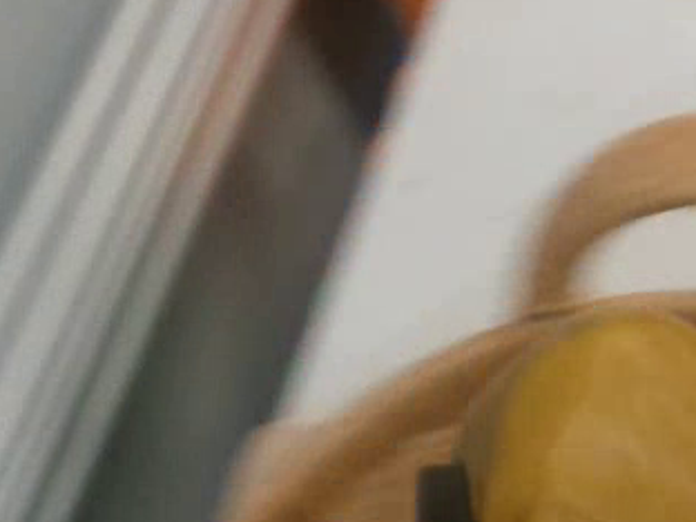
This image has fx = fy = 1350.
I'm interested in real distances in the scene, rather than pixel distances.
Input: For the log: distance between pixel 614,433 and pixel 342,509? Use a full sentence.
Output: In the real scene, pixel 614,433 and pixel 342,509 are separated by 21.6 centimetres, point to point.
Input: Work out how far pixel 685,427 is from the camera's viewpoint. Use a full sentence.
Output: In this image, the depth of pixel 685,427 is roughly 16.2 centimetres.
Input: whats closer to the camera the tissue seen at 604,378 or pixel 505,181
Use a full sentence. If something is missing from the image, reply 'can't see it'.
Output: can't see it
